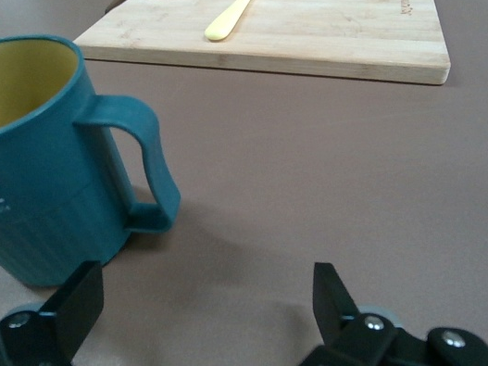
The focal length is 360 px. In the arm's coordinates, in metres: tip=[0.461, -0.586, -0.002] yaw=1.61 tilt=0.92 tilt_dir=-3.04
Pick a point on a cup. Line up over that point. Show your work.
Cup: at (31, 180)
Going straight down, the gripper lands at: (210, 290)
Gap right in the picture: about -0.055 m
Gap up in the picture: about 0.008 m
Picture right, in the arm's axes = (cos(yaw), sin(yaw)) = (cos(1.61), sin(1.61)) = (-0.039, 0.999)
Picture up, in the arm's axes = (-sin(yaw), cos(yaw)) = (-0.999, -0.039)
Move = gap right * picture right + gap up * picture up = -0.055 * (-0.039, 0.999) + 0.008 * (-0.999, -0.039) = (-0.006, -0.055) m
New position = tip + move = (0.461, -0.586) + (-0.006, -0.055) = (0.455, -0.641) m
Length of the move = sqrt((-0.006)^2 + (-0.055)^2) = 0.055 m
Already lined up (within 0.02 m)? 0.055 >= 0.02, so no
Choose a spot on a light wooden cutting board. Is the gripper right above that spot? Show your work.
Light wooden cutting board: at (362, 22)
Going straight down, the gripper lands at: (210, 290)
Gap right in the picture: about 0.132 m
Gap up in the picture: about 0.227 m
Picture right, in the arm's axes = (cos(yaw), sin(yaw)) = (cos(1.61), sin(1.61)) = (-0.039, 0.999)
Picture up, in the arm's axes = (-sin(yaw), cos(yaw)) = (-0.999, -0.039)
Move = gap right * picture right + gap up * picture up = 0.132 * (-0.039, 0.999) + 0.227 * (-0.999, -0.039) = (-0.232, 0.123) m
New position = tip + move = (0.461, -0.586) + (-0.232, 0.123) = (0.229, -0.463) m
Length of the move = sqrt((-0.232)^2 + 0.123^2) = 0.263 m
Lined up (within 0.02 m)? 0.263 >= 0.02, so no
